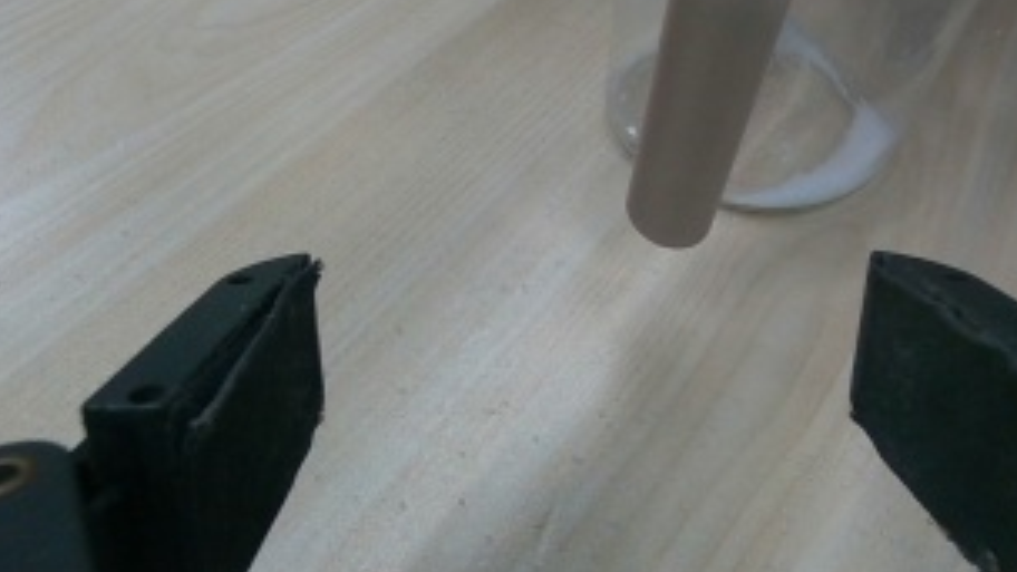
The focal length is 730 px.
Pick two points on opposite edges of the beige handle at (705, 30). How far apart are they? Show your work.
Real size ≈ 1.8 cm
Opposite edges: (666, 13), (766, 57)
Size in pixels = √((766 - 666)² + (57 - 13)²) = 109 px
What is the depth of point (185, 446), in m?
0.064
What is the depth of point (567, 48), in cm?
22.7
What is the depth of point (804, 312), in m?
0.170
